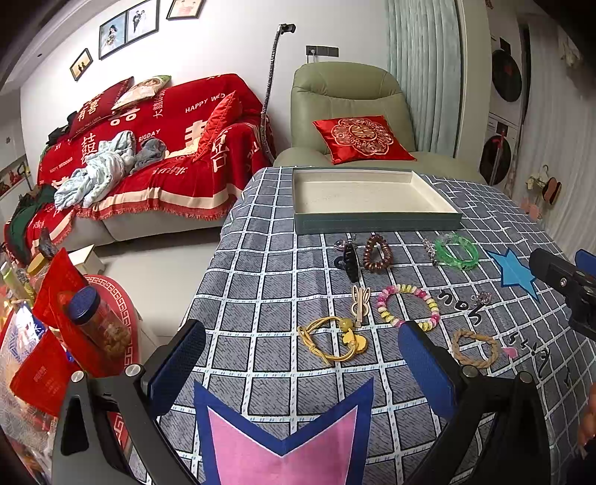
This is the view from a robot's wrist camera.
Which sits closer to the camera, the point at (253, 62) or the point at (450, 150), in this frame?
The point at (450, 150)

how far the point at (424, 122) from the point at (273, 275)
About 1.48 m

Which is closer to the camera if you compare the point at (213, 68) and the point at (362, 334)?
The point at (362, 334)

Which one is less deep in the scene, the point at (273, 275) or the point at (399, 72)?
The point at (273, 275)

Please tell me the depth of the point at (424, 122) as seen from the camera.
About 1.14 m

